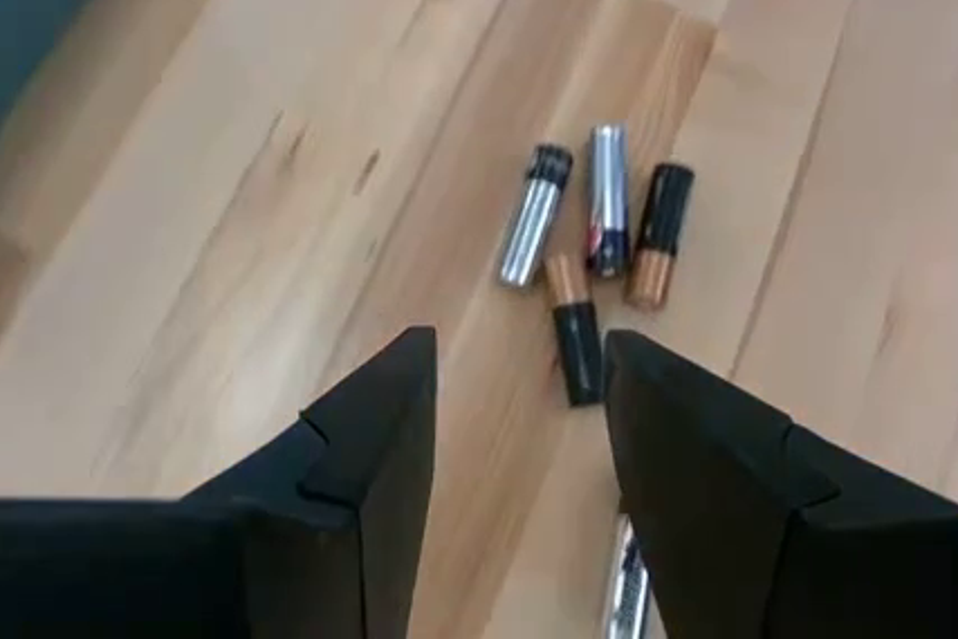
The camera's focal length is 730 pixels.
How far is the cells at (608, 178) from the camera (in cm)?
25.0
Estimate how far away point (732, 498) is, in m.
0.066
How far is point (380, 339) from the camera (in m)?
0.236
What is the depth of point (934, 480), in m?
0.233
